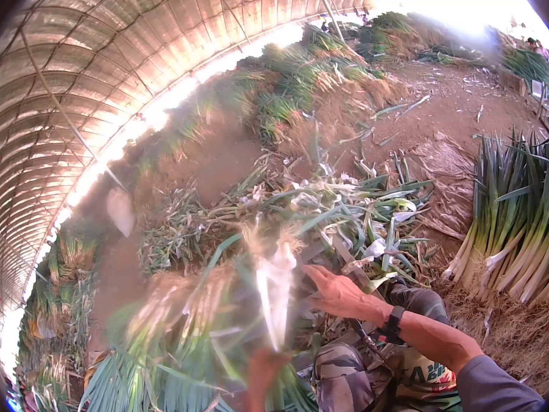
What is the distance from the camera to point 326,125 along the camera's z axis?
1494 mm

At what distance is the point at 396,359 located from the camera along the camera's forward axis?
35.9 centimetres

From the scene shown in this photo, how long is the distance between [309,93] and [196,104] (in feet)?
4.321

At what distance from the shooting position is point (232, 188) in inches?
65.61

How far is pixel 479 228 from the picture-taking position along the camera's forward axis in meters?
0.563

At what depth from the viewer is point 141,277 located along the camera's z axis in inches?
62.93

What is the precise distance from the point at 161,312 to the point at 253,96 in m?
2.186

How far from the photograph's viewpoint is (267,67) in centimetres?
211.2

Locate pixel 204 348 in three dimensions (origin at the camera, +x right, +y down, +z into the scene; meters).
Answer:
(-0.245, 0.493, 0.598)

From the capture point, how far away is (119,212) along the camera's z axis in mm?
2180

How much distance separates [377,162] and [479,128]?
33.35 inches

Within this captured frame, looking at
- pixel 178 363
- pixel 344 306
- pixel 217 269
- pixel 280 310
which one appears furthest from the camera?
pixel 217 269

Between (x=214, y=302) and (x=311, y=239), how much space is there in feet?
1.502

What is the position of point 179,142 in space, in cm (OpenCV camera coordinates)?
(-109.3, -74.0, 224.7)

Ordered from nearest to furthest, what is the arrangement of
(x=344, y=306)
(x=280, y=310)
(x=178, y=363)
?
(x=344, y=306) < (x=280, y=310) < (x=178, y=363)

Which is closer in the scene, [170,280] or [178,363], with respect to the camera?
[178,363]

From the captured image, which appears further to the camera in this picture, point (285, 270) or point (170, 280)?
point (170, 280)

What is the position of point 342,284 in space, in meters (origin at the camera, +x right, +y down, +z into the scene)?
(0.133, 0.152, 0.383)

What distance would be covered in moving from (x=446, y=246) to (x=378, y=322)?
0.698 metres

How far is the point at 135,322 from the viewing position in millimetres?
612

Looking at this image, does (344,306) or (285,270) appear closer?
(344,306)

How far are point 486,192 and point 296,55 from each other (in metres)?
1.993

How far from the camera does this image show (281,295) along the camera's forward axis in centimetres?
48.6
